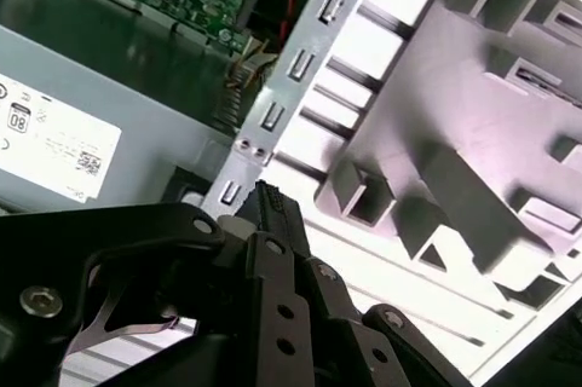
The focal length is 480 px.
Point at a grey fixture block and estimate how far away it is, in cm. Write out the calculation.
Position in the image: (511, 255)
Endpoints: (462, 235), (499, 198)
Size in the image = √((499 - 462)² + (235 - 198)²) = 52 px
Physical size ≈ 2.9 cm
Depth = focal length × physical size / size in the image = 480 × 2.9 / 52 = 26.8 cm
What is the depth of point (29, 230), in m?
0.09
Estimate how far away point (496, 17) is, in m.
0.29
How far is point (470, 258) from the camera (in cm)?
40.8
